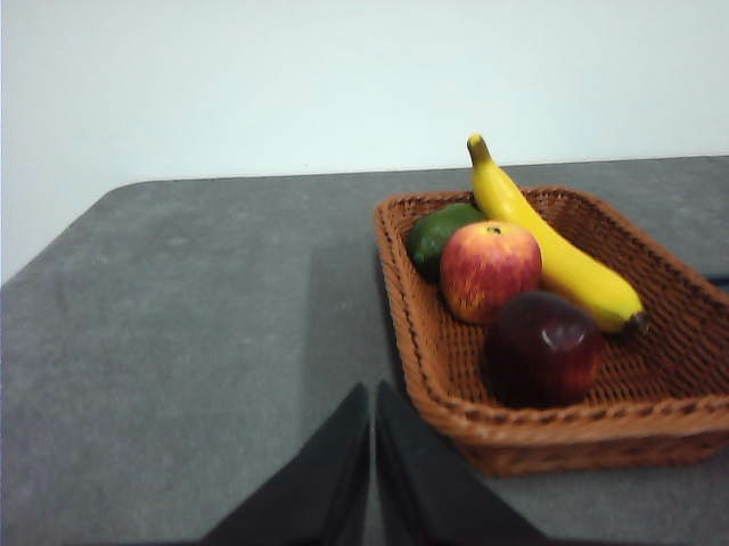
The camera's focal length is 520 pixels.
How far away from the viewer does the plum at (543, 347) sit?
a: 0.177 metres
b: 0.268 metres
-> b
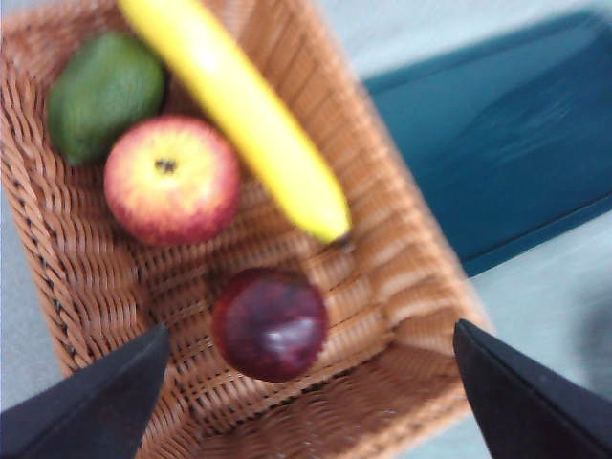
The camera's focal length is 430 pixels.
How far away from the viewer does the green avocado-like fruit at (103, 91) sit?
a: 0.085 metres
b: 0.407 metres
c: 0.143 metres
d: 0.241 metres
-> d
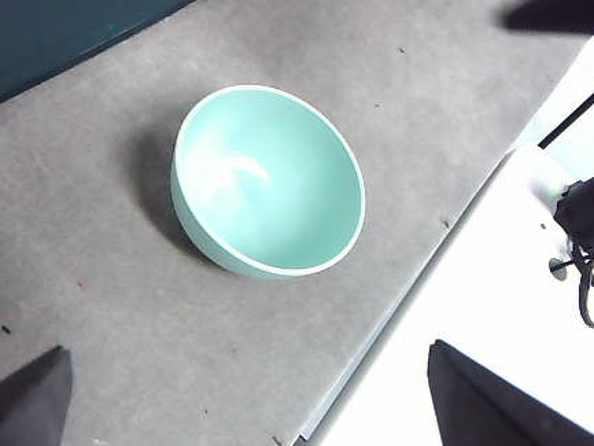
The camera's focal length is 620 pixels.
How far away from the viewer does the bowl at (270, 184) sit?
a: 0.415 metres
b: 0.228 metres
c: 0.756 metres
d: 1.377 metres
-> a
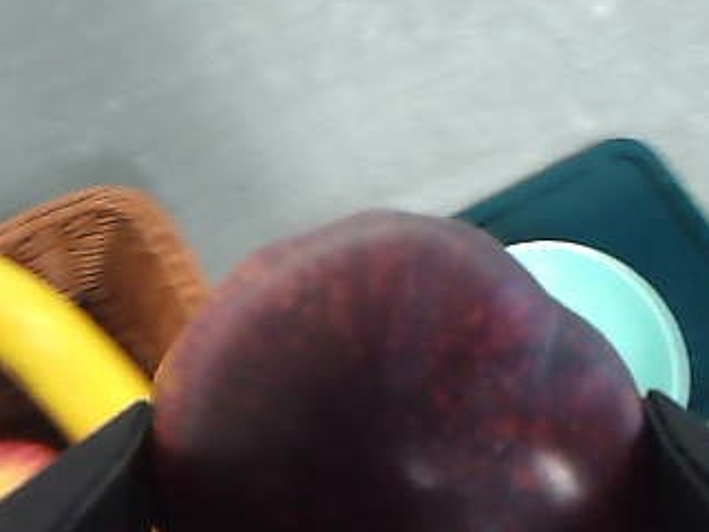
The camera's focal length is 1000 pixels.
How far away from the viewer does the teal bowl at (619, 318) sit?
a: 0.978 metres
b: 0.510 metres
-> b
